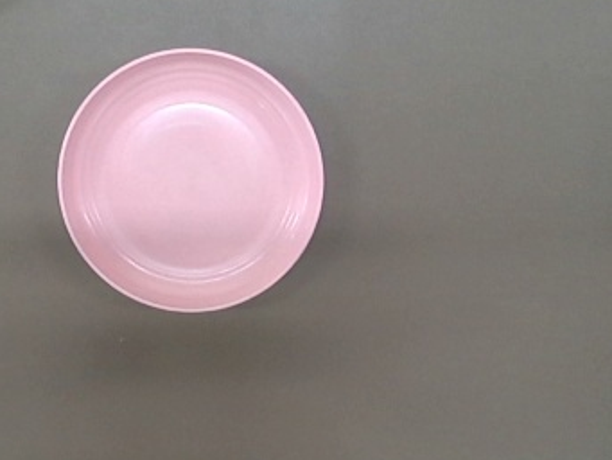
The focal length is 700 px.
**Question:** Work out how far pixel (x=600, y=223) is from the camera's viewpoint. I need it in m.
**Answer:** 0.587 meters.

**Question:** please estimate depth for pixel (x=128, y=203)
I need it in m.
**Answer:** 0.528 meters.

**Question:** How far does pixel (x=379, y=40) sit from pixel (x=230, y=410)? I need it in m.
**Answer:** 0.318 meters.

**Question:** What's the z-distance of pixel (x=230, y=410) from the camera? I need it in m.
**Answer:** 0.578 meters.

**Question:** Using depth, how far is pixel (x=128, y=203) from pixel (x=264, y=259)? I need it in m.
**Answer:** 0.114 meters.

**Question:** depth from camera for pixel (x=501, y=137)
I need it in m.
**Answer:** 0.562 meters.

